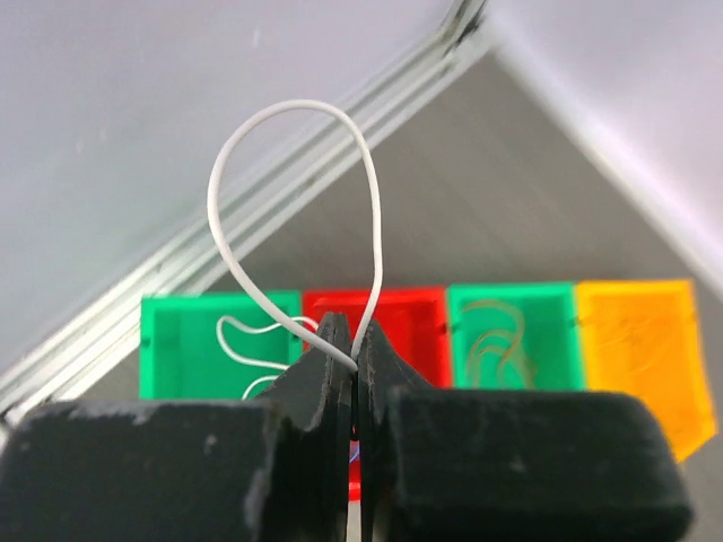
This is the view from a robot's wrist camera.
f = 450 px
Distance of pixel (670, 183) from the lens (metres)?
approximately 0.505 metres
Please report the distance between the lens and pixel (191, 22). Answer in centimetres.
approximately 24.3 centimetres
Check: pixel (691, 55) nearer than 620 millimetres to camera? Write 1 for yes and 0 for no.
1
